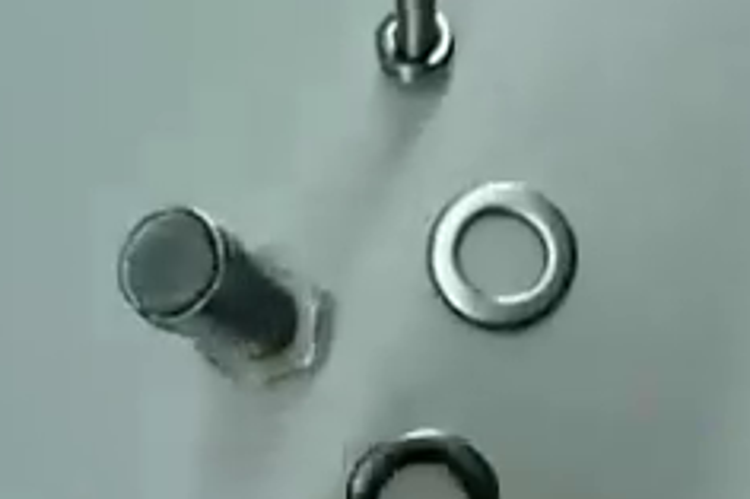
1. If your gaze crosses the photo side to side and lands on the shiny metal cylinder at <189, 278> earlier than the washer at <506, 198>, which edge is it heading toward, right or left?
right
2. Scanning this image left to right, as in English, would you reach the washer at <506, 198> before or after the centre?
after
